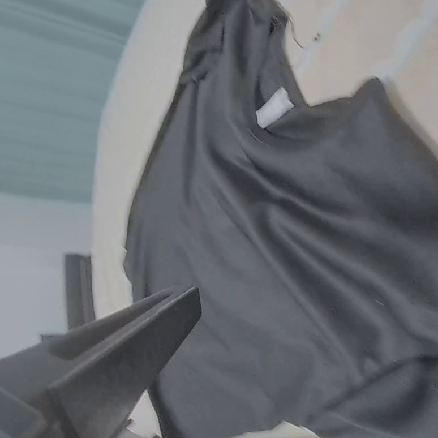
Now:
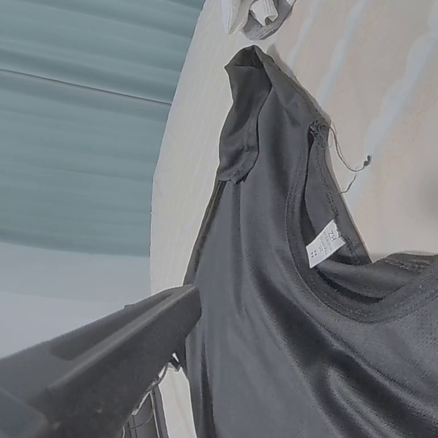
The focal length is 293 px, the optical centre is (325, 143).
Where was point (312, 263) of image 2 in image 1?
[261, 124]
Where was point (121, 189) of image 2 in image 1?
[66, 127]
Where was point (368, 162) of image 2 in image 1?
[317, 38]
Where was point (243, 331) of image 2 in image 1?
[189, 215]
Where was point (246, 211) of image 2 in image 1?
[204, 102]
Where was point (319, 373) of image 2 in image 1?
[260, 210]
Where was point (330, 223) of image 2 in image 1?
[280, 89]
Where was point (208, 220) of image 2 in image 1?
[163, 126]
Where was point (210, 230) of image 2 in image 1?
[163, 135]
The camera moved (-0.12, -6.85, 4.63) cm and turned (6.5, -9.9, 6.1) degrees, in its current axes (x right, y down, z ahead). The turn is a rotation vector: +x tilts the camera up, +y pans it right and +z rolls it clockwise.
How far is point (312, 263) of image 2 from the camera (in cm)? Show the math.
In image 1: (261, 124)
Lens distortion: too large to triangulate
Depth by eye ≈ 19.8 cm
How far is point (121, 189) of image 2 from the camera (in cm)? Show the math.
In image 1: (66, 127)
Lens distortion: too large to triangulate
Depth by eye ≈ 186.0 cm
